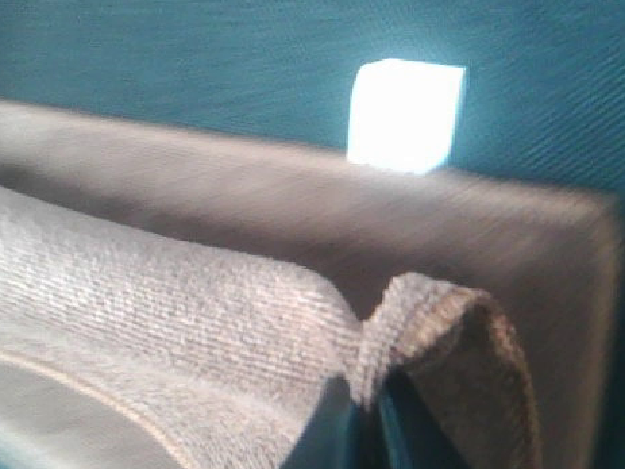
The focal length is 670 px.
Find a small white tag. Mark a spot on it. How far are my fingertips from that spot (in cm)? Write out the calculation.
Where the fingertips would meet: at (361, 428), depth ≈ 12.0 cm
Small white tag: at (404, 114), depth ≈ 15.4 cm
Forward = object depth − fingertip depth = 15.4 − 12.0 = 3.4 cm
Right of the fingertips ≈ 1.0 cm
Down from the fingertips ≈ -6.3 cm
Distance = √(forward² + right² + down²) = √(3.4² + 1.0² + (-6.3)²) = 7.2 cm
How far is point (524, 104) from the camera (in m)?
0.141
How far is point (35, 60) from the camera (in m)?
0.217
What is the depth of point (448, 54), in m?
0.148
